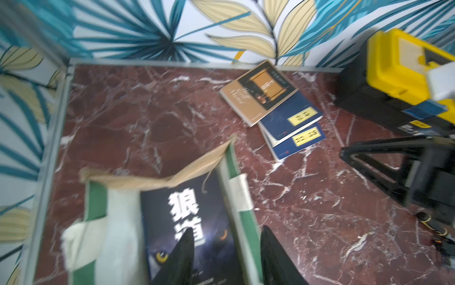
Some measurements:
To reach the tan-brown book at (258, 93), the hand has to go right.
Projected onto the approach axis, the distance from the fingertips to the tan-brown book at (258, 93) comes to 436 millimeters.
